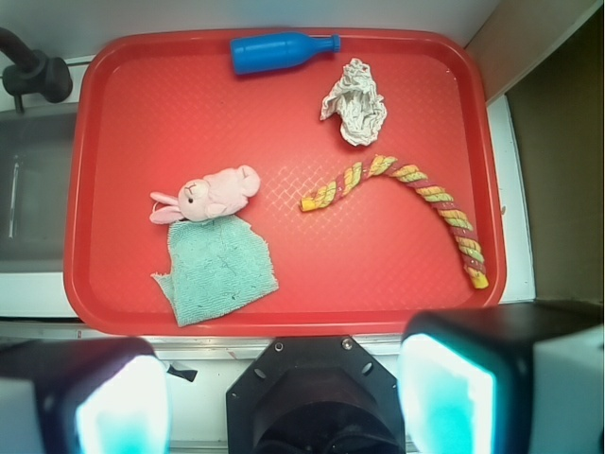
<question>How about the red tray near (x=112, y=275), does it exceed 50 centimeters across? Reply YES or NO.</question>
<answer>NO</answer>
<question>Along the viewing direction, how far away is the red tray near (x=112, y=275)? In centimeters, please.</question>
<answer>28.2 centimeters</answer>
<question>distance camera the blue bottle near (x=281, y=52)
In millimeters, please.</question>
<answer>296 millimeters</answer>
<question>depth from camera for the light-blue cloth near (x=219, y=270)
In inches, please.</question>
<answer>10.9 inches</answer>
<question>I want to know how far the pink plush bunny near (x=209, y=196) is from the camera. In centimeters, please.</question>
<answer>26.5 centimeters</answer>
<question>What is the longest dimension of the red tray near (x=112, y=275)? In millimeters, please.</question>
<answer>396 millimeters</answer>
